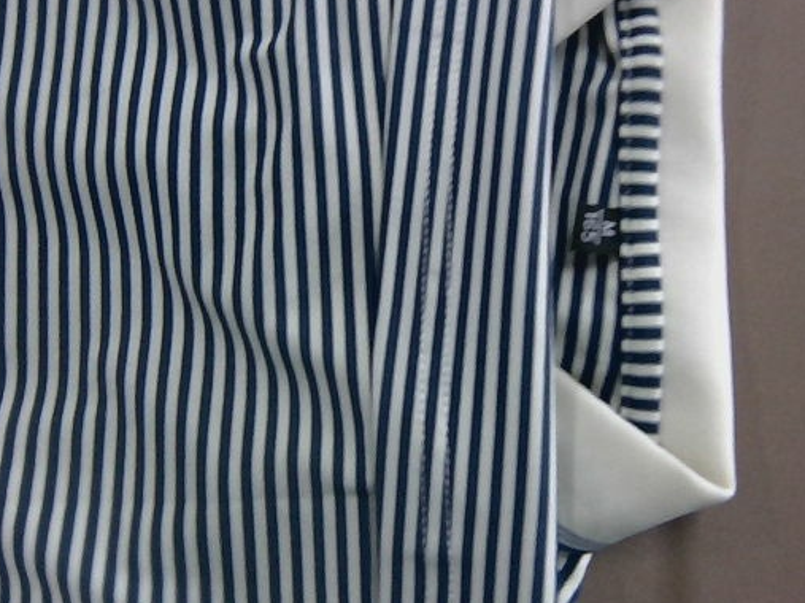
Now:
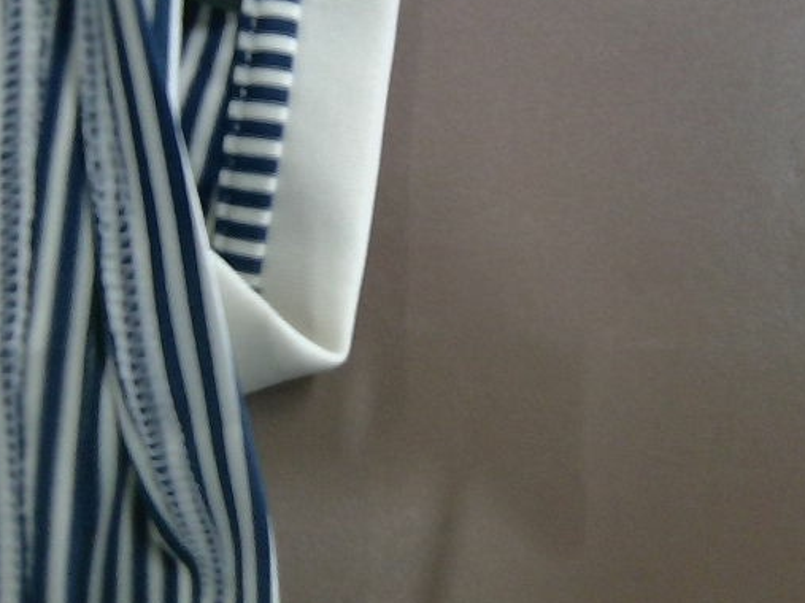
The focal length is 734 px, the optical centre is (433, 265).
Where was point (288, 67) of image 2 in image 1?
[658, 287]
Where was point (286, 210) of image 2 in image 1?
[672, 386]
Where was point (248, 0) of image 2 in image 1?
[624, 246]
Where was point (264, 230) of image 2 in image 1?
[657, 402]
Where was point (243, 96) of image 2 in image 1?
[631, 311]
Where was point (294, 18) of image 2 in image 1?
[656, 253]
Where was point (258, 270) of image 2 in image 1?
[657, 431]
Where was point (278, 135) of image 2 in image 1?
[659, 335]
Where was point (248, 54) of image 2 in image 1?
[629, 283]
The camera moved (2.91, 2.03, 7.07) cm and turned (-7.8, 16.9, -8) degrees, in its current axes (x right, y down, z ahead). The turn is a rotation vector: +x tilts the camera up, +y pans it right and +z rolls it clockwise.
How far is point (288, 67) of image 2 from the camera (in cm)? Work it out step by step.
Match in image 1: (658, 287)
Lens distortion: small
Corrected for the turn = (658, 287) rotated by (7.8, -16.9, 8) degrees = (437, 203)
Disparity in x = 437 - 288 = 149 px
Pixels from centre = 437 - 433 = 4 px
Depth = (focal length * move right - pixels from centre * move ahead) / disparity = (734 * 2.91 - 4 * 7.07) / 149 = (2135.94 - 28.28) / 149 = 2107.66 / 149 = 14.1 cm
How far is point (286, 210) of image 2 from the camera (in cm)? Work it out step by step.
Match in image 1: (672, 386)
Lens distortion: small
Corrected for the turn = (672, 386) rotated by (7.8, -16.9, 8) degrees = (435, 297)
Disparity in x = 435 - 286 = 149 px
Pixels from centre = 435 - 433 = 2 px
Depth = (focal length * move right - pixels from centre * move ahead) / disparity = (734 * 2.91 - 2 * 7.07) / 149 = (2135.94 - 14.14) / 149 = 2121.8 / 149 = 14.2 cm
